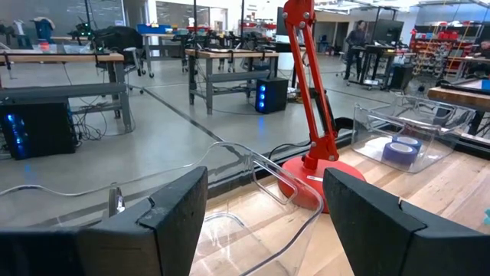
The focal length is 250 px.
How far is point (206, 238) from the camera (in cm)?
31.5
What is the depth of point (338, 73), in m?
4.71
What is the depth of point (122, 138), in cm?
274.7
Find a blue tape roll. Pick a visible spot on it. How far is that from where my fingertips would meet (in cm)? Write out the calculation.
Where the fingertips would meet: pixel (269, 183), depth ≈ 11.0 cm
Blue tape roll: pixel (399, 152), depth ≈ 52.1 cm
Forward = object depth - fingertip depth = 52.1 - 11.0 = 41.1 cm
Right of the fingertips ≈ 31.3 cm
Down from the fingertips ≈ 0.8 cm
Distance = √(forward² + right² + down²) = √(41.1² + 31.3² + 0.8²) = 51.7 cm
